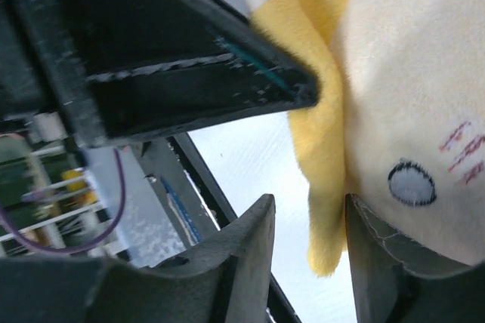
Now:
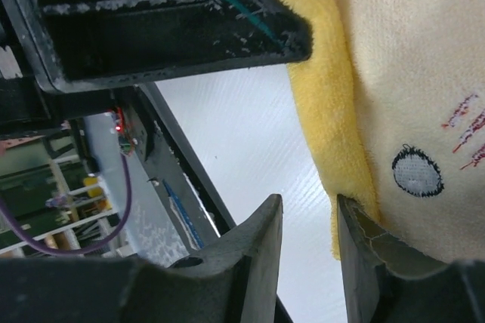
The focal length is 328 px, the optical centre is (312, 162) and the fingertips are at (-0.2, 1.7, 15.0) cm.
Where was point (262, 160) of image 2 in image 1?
[272, 158]
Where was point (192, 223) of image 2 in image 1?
[191, 220]
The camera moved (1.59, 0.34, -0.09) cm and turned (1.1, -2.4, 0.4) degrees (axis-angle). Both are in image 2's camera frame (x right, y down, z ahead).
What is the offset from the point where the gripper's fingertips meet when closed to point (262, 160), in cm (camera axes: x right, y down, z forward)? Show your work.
Same point in image 1: (272, 158)
Lens distortion: small
Without the rotation = (272, 158) rotated by (-1.1, 2.4, -0.4) degrees = (286, 165)
Parallax in x = 286 - 262 = 24 px
Pixels from centre = 286 - 312 = -26 px
Depth = (focal length * move right - pixels from centre * move ahead) / parallax = (328 * 1.59 - (-26) * (-0.09)) / 24 = (521.52 - 2.34) / 24 = 519.18 / 24 = 21.6 cm
Right of the camera = (x - centre x) * depth / focal length = (262 - 312) * 21.6 / 328 = -3.3 cm
Down from the camera = (y - centre y) * depth / focal length = (160 - 162) * 21.6 / 328 = -0.1 cm
From the fingertips = (right, down, depth) - fingertips = (-3.3, -0.1, 21.6) - (-0.2, 1.7, 15.0) = (-3.1, -1.8, 6.6) cm
Between the fingers? no
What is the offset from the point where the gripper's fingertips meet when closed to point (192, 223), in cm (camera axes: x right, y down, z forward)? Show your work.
Same point in image 1: (191, 220)
Lens distortion: small
Without the rotation = (191, 220) rotated by (-1.1, 2.4, -0.4) degrees = (206, 226)
Parallax in x = 206 - 192 = 14 px
Pixels from centre = 206 - 312 = -106 px
Depth = (focal length * move right - pixels from centre * move ahead) / parallax = (328 * 1.59 - (-106) * (-0.09)) / 14 = (521.52 - 9.54) / 14 = 511.98 / 14 = 36.6 cm
Right of the camera = (x - centre x) * depth / focal length = (192 - 312) * 36.6 / 328 = -13.4 cm
Down from the camera = (y - centre y) * depth / focal length = (223 - 162) * 36.6 / 328 = 6.8 cm
From the fingertips = (right, down, depth) - fingertips = (-13.4, 6.8, 36.6) - (-0.2, 1.7, 15.0) = (-13.2, 5.1, 21.6) cm
Between the fingers? no
